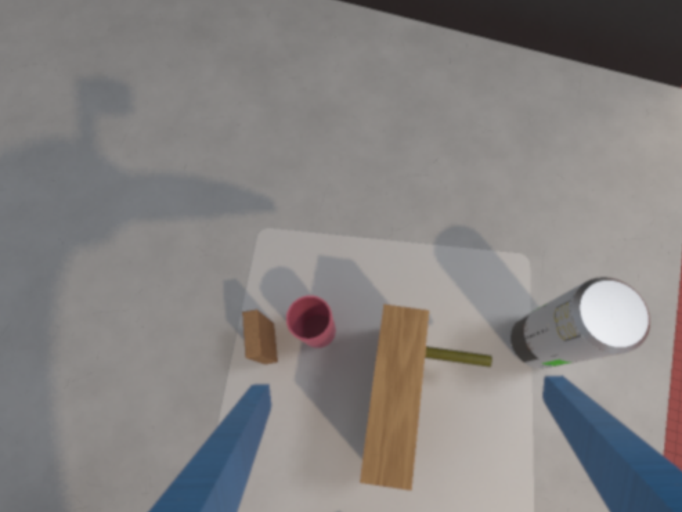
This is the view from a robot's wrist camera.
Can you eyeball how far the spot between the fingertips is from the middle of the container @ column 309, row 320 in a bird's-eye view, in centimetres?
8.9cm.
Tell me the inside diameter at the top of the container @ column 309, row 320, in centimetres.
3.5cm.
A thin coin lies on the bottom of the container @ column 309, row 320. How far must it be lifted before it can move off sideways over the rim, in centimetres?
6.4cm.
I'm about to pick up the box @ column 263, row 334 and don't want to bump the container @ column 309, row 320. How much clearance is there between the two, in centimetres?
2.3cm.
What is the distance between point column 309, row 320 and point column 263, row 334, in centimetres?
6.1cm.
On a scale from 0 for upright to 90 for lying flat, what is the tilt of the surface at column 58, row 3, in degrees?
90°.
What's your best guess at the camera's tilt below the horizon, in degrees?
70°.
